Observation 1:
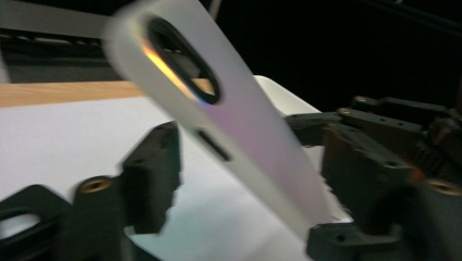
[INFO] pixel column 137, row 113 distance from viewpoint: 394 millimetres.
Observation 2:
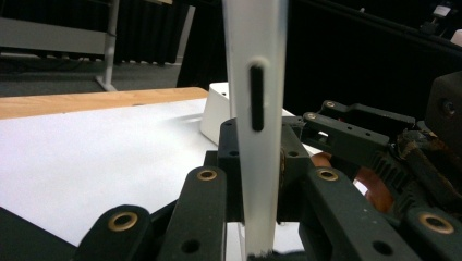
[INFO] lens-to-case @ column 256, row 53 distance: 51 millimetres.
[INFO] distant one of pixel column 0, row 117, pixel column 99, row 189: Pixel column 0, row 117.
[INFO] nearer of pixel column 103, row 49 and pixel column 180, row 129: Pixel column 180, row 129.
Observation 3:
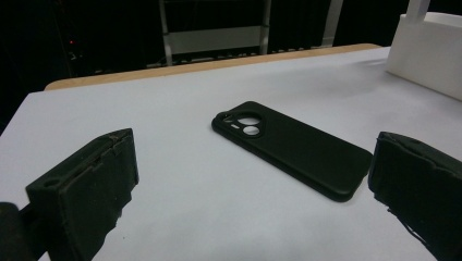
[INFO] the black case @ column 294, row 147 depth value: 238 millimetres.
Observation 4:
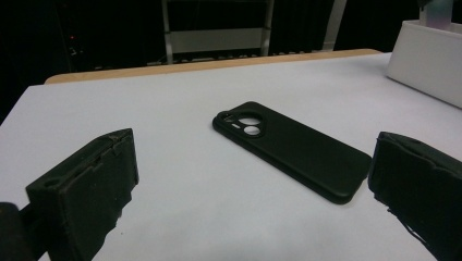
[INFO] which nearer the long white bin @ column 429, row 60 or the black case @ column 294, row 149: The black case.
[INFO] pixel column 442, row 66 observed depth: 353 millimetres.
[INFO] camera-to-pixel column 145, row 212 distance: 181 millimetres.
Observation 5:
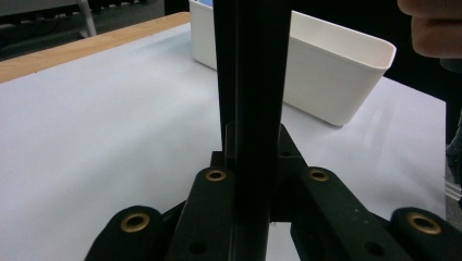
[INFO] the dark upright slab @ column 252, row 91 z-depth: 62 millimetres.
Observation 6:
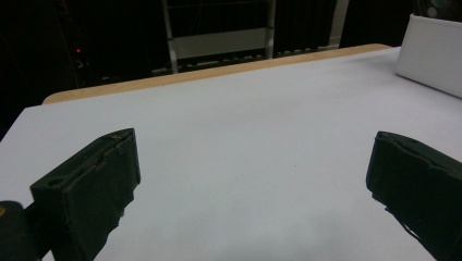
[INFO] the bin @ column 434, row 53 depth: 347 millimetres.
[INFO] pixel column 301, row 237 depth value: 170 millimetres.
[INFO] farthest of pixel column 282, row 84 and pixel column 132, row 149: Pixel column 282, row 84.
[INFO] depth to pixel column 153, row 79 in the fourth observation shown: 383 millimetres.
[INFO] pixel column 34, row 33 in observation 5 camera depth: 1654 millimetres.
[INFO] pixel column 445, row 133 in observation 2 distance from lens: 114 millimetres.
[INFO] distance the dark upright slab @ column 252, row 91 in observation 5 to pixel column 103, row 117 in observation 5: 267 millimetres.
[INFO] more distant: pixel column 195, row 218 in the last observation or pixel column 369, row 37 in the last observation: Pixel column 369, row 37 in the last observation.
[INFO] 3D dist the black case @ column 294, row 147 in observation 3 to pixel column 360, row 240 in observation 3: 98 millimetres.
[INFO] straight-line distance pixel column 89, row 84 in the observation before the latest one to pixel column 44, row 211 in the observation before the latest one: 185 millimetres.
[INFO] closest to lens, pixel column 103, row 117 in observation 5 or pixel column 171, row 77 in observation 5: Pixel column 103, row 117 in observation 5.
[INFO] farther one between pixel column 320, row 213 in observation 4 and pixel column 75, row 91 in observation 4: Pixel column 75, row 91 in observation 4.
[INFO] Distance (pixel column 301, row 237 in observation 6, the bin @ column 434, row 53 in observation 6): 361 millimetres.
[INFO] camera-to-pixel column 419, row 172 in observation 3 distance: 70 millimetres.
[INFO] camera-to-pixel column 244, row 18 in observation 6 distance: 1818 millimetres.
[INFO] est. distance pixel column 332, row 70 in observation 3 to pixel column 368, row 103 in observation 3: 131 millimetres.
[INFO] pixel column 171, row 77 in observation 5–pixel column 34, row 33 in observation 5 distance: 1934 millimetres.
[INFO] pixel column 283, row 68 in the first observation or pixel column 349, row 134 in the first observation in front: Pixel column 349, row 134 in the first observation.
